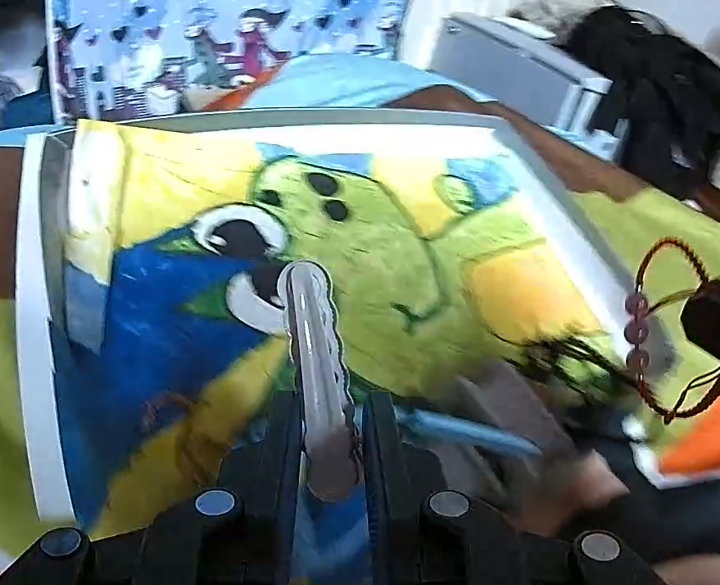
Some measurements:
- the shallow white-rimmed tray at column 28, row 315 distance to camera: 187mm
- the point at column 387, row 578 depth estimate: 66mm
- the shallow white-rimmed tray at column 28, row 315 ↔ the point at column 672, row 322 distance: 431mm
